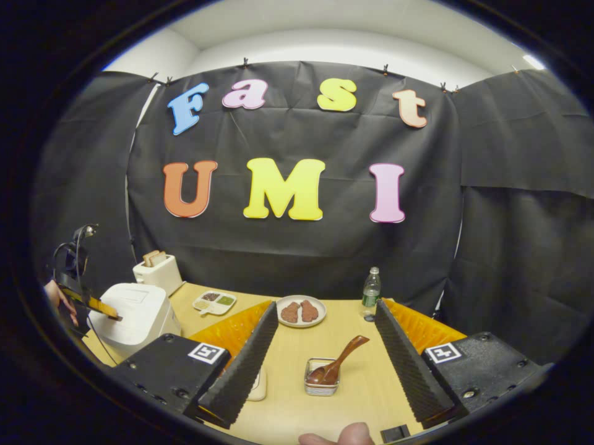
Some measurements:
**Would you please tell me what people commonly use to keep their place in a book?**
A bookmark

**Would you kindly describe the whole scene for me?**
A two-jawed gripper reaches over a light wooden table holding food on a plate, a divided dish, a clear bottle and some white appliances. Behind the table hangs a dark curtain decorated with large colourful letters. Part of a person's hand can be seen at the bottom edge.

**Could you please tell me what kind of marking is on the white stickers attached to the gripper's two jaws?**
Black-and-white square tag patterns

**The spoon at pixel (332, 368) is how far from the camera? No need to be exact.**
Approx. 31 cm

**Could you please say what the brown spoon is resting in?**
The brown spoon is resting in a small rectangular container on the table.

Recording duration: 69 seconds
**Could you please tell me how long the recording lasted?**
The recording lasted 69 seconds.

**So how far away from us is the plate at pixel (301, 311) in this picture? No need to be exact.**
Approx. 68 cm

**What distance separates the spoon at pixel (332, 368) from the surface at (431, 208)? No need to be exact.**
Approx. 90 cm

